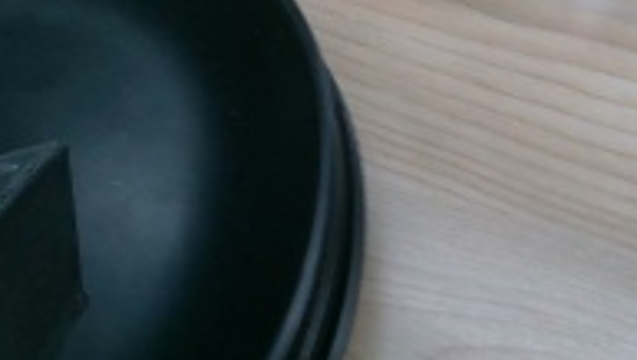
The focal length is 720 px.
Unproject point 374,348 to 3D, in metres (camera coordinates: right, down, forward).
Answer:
(0.014, 0.040, 0.175)

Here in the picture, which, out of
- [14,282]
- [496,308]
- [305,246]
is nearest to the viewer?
[14,282]

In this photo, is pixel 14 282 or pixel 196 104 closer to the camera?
pixel 14 282

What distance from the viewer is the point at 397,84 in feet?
0.710

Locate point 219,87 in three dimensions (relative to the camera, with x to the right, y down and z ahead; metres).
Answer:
(-0.026, -0.025, 0.191)

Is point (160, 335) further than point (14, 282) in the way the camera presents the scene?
Yes

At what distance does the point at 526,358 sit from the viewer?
0.169 metres

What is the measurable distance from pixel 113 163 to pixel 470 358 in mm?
107

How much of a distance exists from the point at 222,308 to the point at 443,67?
0.340 ft

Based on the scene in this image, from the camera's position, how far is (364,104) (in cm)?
21.4

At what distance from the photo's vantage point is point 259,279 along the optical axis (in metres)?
0.157

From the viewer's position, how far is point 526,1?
0.746 feet

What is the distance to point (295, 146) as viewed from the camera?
0.166 m

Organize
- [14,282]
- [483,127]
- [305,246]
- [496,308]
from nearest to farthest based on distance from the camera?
[14,282]
[305,246]
[496,308]
[483,127]

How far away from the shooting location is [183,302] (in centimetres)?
17.0

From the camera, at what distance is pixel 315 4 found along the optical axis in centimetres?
23.9

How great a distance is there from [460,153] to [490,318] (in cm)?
4.8

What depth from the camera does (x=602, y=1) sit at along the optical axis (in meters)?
0.223

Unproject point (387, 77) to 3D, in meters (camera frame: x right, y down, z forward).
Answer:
(0.021, -0.032, 0.219)

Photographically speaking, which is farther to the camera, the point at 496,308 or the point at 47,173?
the point at 496,308

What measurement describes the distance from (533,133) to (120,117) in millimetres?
117

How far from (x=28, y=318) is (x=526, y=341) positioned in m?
0.123

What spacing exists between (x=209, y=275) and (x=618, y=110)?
122 millimetres
